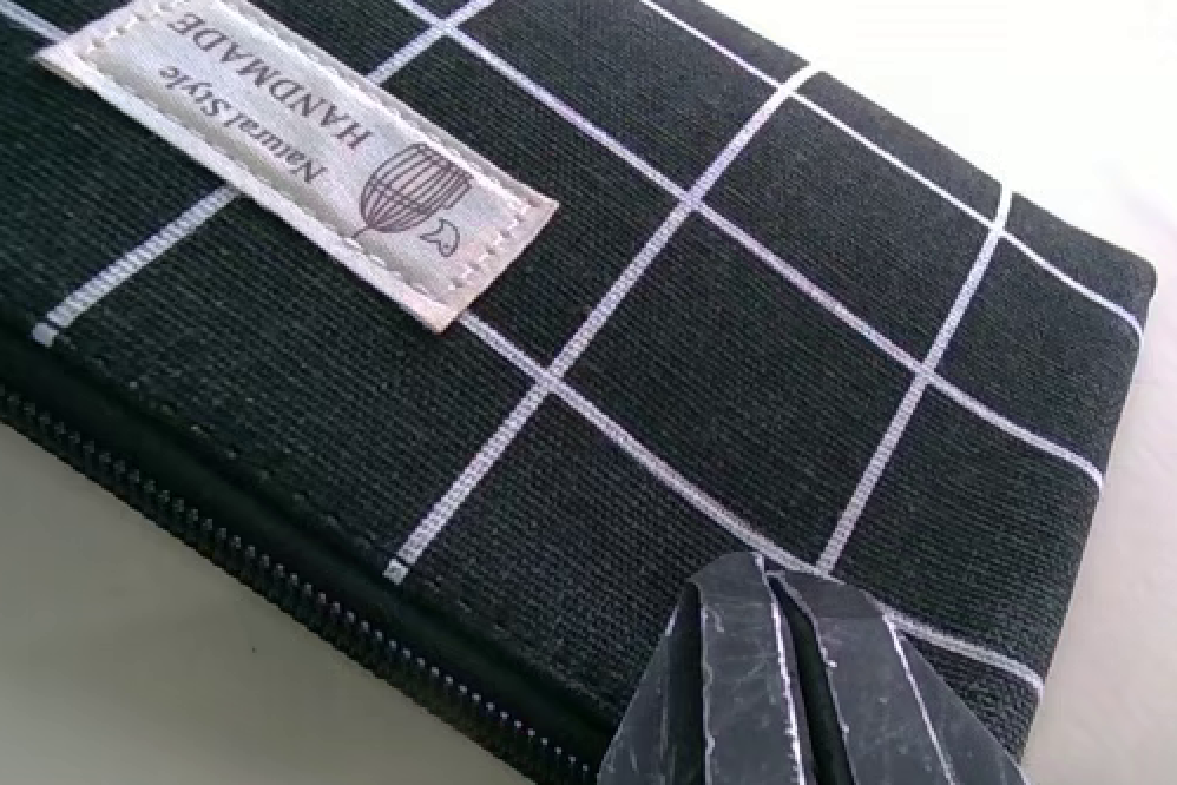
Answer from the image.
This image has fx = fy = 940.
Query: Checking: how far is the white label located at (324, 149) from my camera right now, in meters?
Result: 0.109 meters
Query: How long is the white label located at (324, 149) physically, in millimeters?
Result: 54 millimeters
